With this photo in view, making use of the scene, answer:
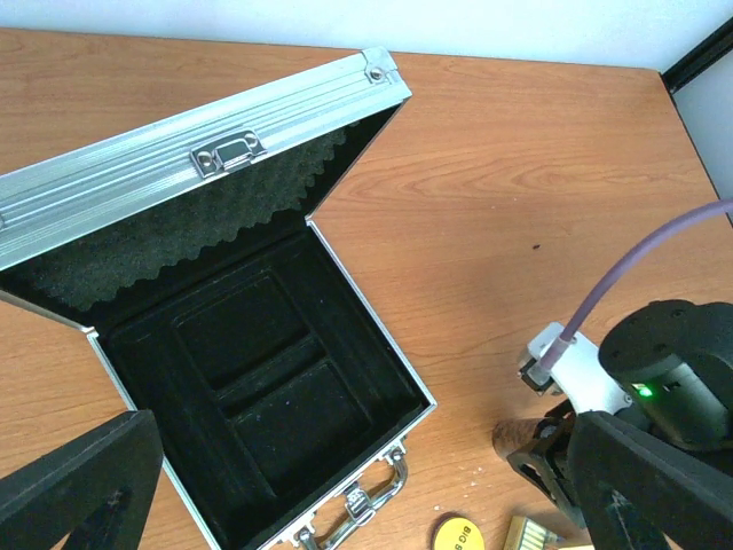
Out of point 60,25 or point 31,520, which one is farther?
point 60,25

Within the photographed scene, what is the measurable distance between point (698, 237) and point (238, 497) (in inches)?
26.04

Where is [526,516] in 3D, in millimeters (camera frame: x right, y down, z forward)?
(153, 224, 416)

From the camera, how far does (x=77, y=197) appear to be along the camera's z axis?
0.165 m

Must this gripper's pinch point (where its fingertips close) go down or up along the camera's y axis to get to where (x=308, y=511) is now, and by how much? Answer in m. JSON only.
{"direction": "down", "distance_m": 0.142}

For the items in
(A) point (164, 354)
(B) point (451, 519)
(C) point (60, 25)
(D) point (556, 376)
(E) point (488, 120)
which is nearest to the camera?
(D) point (556, 376)

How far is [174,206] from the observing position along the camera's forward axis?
0.248m

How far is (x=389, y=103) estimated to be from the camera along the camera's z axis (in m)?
0.216

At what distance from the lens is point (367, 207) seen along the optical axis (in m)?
0.479

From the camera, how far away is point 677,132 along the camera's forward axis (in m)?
0.679

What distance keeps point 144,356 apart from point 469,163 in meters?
0.407

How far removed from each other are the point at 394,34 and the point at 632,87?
40.3 cm

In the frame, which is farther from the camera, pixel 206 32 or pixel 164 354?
pixel 206 32

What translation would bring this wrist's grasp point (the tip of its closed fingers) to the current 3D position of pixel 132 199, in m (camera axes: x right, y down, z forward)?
(-0.090, -0.064, 0.077)

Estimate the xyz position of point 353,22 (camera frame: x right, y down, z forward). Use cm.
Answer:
(-1.1, -29.6, 51.6)

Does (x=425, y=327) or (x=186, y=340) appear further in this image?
(x=425, y=327)

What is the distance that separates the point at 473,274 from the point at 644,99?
0.457 meters

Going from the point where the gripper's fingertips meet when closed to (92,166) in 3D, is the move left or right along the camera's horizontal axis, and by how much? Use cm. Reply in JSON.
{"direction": "left", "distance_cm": 10.3}

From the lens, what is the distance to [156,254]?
31.2 cm

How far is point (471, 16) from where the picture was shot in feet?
1.787

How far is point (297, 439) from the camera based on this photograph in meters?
0.372

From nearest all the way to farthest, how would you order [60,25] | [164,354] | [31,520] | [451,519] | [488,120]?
[31,520], [164,354], [451,519], [60,25], [488,120]

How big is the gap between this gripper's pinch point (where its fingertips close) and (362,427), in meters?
0.302

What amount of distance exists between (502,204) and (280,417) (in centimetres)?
35.0

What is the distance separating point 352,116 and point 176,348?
9.84 inches

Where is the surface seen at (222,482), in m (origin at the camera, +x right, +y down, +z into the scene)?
(-0.107, 0.158, 0.342)

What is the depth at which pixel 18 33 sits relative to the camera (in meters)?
0.433
